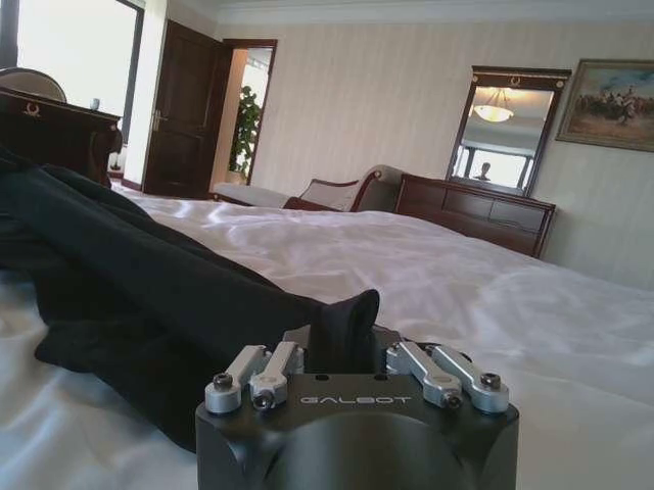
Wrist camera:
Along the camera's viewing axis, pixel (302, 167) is 447.4 cm out.
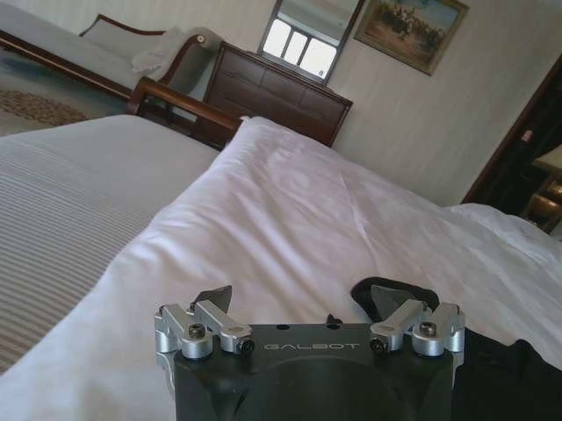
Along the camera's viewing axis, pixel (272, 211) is 56.7 cm out.
